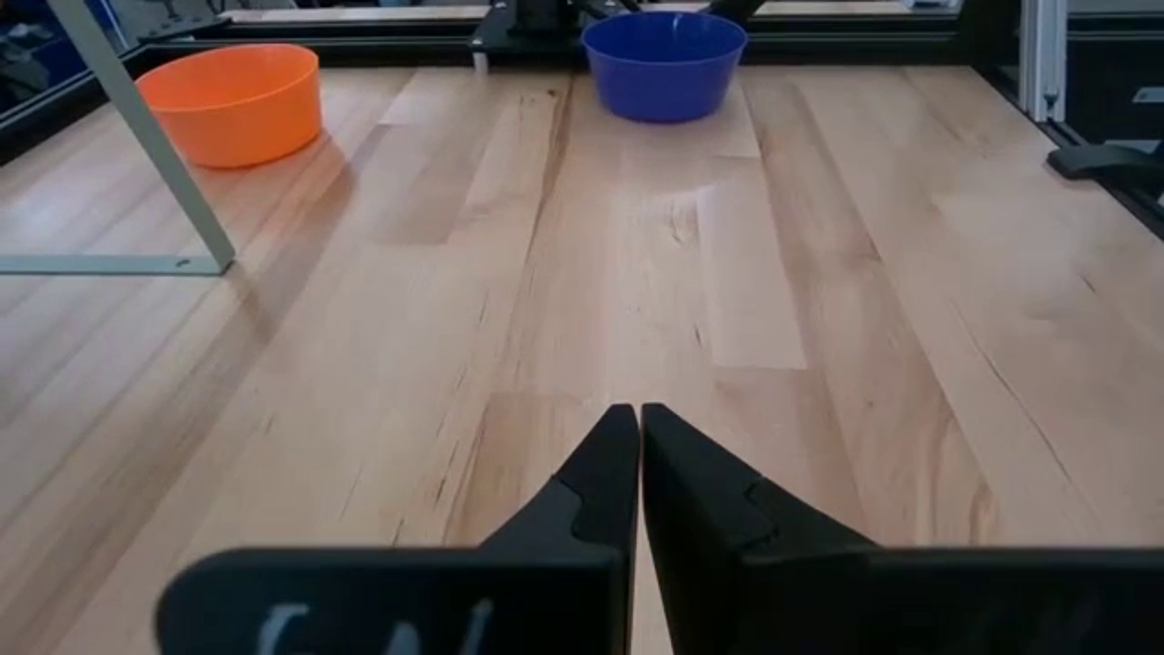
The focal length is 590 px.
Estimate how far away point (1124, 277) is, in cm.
28.7
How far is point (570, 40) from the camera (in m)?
0.49
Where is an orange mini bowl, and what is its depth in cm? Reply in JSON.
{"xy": [208, 82], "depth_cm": 42.7}
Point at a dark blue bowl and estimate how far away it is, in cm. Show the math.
Pixel: (648, 71)
Edges: (590, 66), (735, 66)
Size in the image = 735 − 590 = 145 px
Real size ≈ 10.2 cm
Depth = focal length × real size ÷ size in the image = 590 × 10.2 ÷ 145 = 41.5 cm
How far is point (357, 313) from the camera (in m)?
0.28
